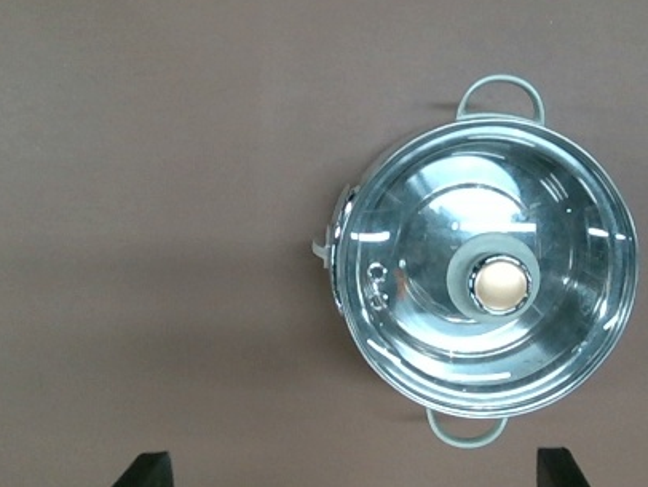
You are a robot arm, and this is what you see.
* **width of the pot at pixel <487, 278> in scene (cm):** 25
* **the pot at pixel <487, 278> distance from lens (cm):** 45
